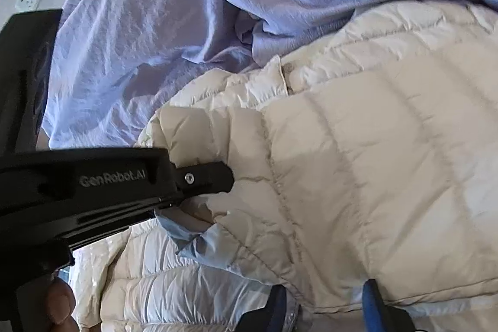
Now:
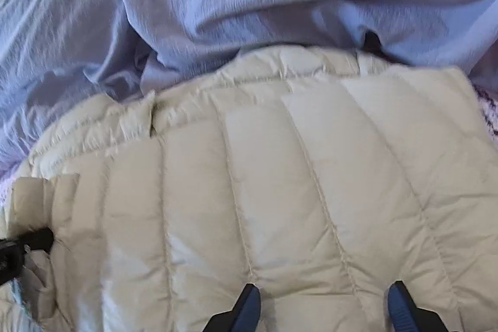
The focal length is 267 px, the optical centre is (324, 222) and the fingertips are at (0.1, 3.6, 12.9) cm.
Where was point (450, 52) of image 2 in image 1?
out of view
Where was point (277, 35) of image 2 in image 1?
out of view
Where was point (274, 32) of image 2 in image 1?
out of view
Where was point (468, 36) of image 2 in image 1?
out of view
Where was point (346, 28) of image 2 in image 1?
out of view
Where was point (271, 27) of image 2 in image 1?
out of view
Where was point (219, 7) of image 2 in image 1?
out of view
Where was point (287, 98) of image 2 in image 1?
[424, 48]
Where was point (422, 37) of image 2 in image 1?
out of view
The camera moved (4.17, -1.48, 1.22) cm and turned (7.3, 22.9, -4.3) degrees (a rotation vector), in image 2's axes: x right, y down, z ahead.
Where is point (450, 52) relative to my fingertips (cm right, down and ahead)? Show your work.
Same point in image 1: out of view, so can't triangulate
Estimated depth ≈ 20.9 cm
Right of the camera ≈ 12.8 cm
Down from the camera ≈ -17.3 cm
From the fingertips = (right, down, depth) - fingertips = (12.8, -17.3, 20.9) - (0.1, 3.6, 12.9) = (12.7, -20.9, 8.0) cm
Between the fingers? no
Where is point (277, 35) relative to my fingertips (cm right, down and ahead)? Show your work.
Same point in image 1: out of view, so can't triangulate
Estimated depth ≈ 20.3 cm
Right of the camera ≈ -4.4 cm
Down from the camera ≈ -17.5 cm
From the fingertips = (right, down, depth) - fingertips = (-4.4, -17.5, 20.3) - (0.1, 3.6, 12.9) = (-4.5, -21.1, 7.4) cm
Between the fingers? no
